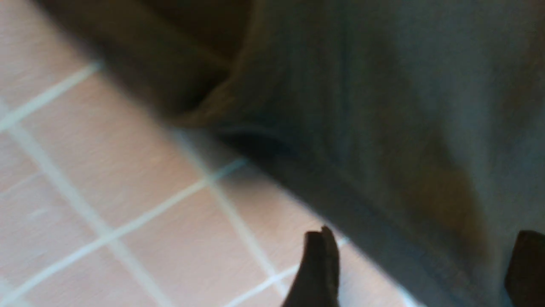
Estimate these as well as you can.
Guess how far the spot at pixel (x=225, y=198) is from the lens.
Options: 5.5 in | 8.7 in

5.5 in

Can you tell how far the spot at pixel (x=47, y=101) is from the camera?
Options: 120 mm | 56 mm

120 mm

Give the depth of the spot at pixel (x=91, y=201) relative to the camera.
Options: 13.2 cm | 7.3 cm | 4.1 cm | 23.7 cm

13.2 cm

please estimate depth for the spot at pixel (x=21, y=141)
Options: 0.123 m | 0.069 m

0.123 m

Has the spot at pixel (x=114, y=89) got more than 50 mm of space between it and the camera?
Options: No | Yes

Yes

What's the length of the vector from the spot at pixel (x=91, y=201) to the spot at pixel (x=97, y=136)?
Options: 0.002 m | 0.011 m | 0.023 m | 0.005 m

0.023 m

